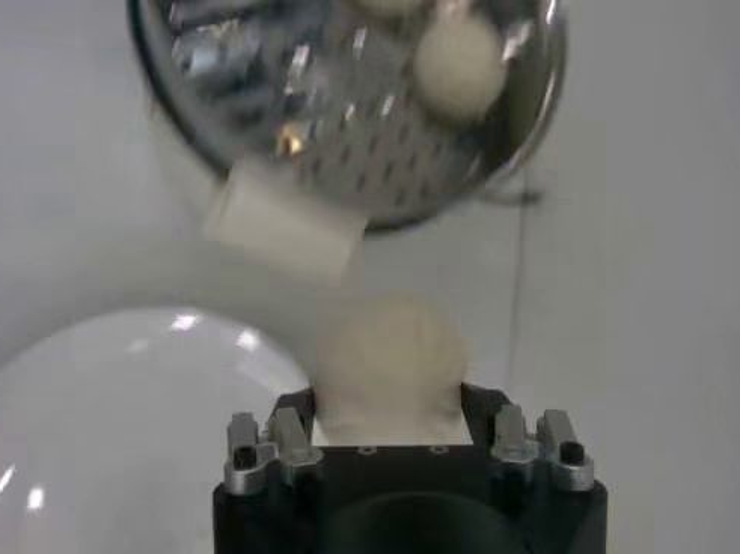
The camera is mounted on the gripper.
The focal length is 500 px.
Please report the distance between the lens and pixel (439, 256). Answer in m.
=> Close to 0.559 metres.
What is the Euclidean distance between pixel (603, 250) and pixel (654, 115) in m?
=> I get 0.214 metres.
Tell me how far it is between pixel (360, 291) and pixel (671, 106). Answer in m.
=> That's roughly 0.531 metres.
Give me the range from the camera to pixel (360, 291). Answer in m.
=> 0.517 metres, roughly.
Can you tell me which is farther away, pixel (232, 54) or pixel (109, 327)?
=> That would be pixel (109, 327).
Work out how far pixel (654, 115) is from the camera's viewpoint. Answer in m.
=> Pixel (654, 115) sits about 0.684 metres away.
